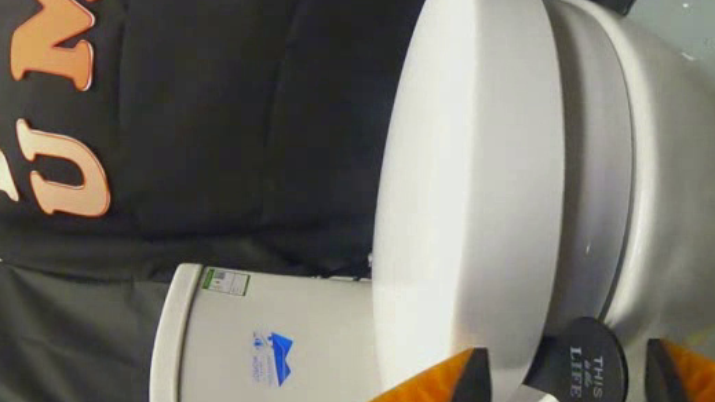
- Of the point at 354,369 and the point at 542,227, is the latter farther from the camera? Return JSON.
- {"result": false}
- Which of the two, the point at 320,382 or the point at 302,101, is further from the camera? Return JSON.
- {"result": "point at 302,101"}
- Ranking the point at 244,351 and the point at 511,230 by distance from the camera, which comes out farther? Return JSON.
- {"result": "point at 244,351"}
- distance camera the point at 262,185
Measure in inches. Return JSON.
- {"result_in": 47.8}
- Not the pixel distance, the real one: how far is the point at 320,382 from the point at 542,227? Measure in inches. Return JSON.
- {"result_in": 17.6}
